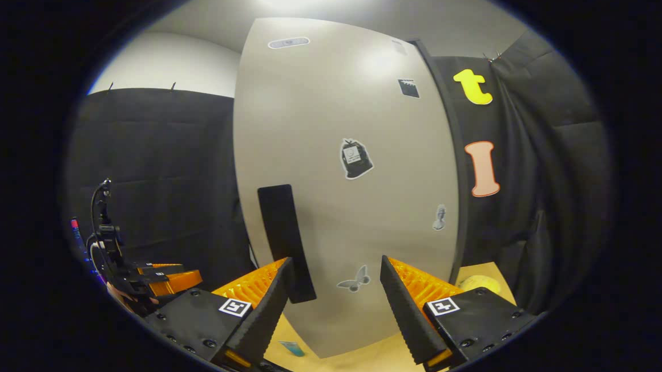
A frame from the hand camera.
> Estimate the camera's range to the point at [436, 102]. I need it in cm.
approximately 26.4 cm
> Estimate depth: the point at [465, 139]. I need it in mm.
approximately 696 mm
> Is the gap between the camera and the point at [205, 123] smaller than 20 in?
no
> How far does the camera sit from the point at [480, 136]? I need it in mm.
approximately 652 mm
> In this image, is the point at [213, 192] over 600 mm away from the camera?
yes
